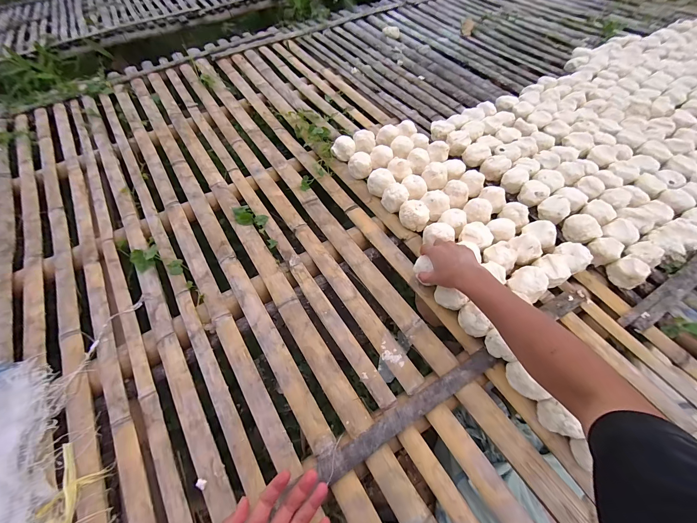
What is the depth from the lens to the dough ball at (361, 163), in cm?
87.5
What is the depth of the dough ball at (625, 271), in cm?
66.9
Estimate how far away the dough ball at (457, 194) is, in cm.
79.6
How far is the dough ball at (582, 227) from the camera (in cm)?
72.9
